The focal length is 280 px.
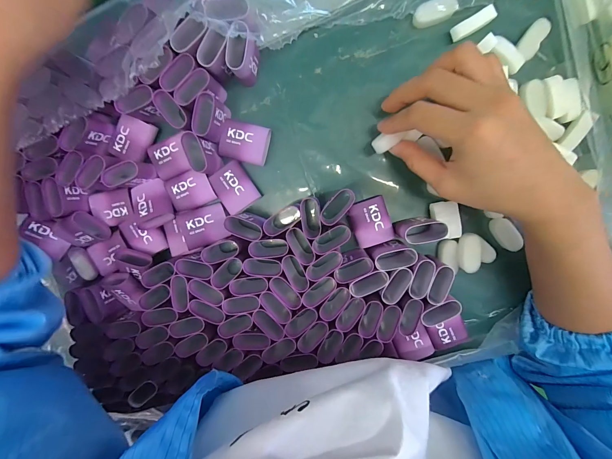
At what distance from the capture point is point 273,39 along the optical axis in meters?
0.234

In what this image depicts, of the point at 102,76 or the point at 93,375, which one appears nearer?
the point at 102,76

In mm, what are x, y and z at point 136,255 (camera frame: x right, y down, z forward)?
(-164, 25, 274)

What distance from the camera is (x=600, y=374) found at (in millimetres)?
220

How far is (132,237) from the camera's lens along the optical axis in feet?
0.904

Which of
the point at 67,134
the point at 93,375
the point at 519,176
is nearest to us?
the point at 519,176

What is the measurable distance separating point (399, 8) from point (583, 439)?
0.348 metres

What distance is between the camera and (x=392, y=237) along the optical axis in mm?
260

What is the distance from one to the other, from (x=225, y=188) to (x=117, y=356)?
19.2 centimetres

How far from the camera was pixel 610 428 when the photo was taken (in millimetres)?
188

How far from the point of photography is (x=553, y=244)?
19.5 cm

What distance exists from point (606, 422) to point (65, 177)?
45.8cm

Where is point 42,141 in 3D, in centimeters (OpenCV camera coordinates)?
(-22.4, -7.5, 24.0)

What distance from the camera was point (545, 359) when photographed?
0.771 ft

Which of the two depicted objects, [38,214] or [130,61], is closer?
[130,61]

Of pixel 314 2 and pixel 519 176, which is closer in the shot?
pixel 519 176

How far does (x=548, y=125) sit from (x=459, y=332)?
0.197m

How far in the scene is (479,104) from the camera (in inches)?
6.90

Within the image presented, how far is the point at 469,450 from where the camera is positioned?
0.668 feet

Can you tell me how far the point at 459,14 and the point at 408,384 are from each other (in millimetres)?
284

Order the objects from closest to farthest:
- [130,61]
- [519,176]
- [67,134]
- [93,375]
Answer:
[519,176] < [130,61] < [67,134] < [93,375]

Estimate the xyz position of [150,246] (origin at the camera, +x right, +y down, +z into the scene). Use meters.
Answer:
(-0.152, 0.017, 0.276)

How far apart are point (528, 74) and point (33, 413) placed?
43.5 cm
